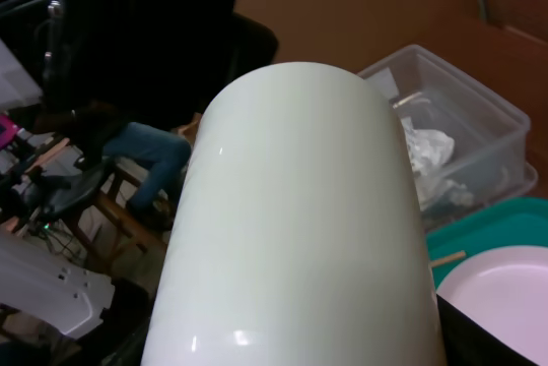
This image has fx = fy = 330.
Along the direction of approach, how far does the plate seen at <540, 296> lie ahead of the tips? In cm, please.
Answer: 17.9 cm.
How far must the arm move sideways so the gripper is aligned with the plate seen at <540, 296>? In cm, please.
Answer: 24.5 cm to the right.
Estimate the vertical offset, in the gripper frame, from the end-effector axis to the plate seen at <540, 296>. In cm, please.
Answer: 16.9 cm down.
